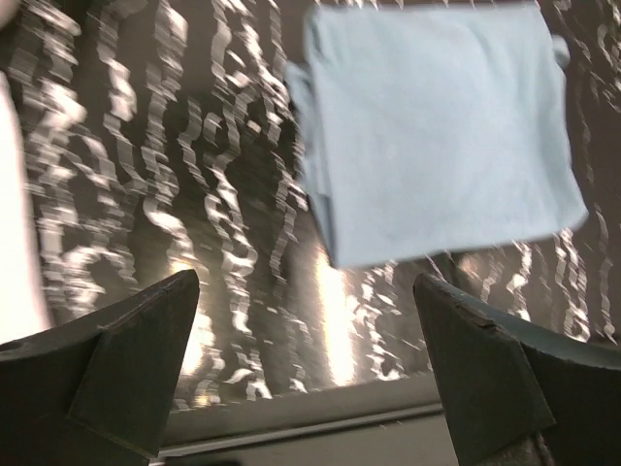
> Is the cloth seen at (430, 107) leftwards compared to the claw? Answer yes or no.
no
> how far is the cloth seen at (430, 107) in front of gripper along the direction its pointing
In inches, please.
about 9 inches
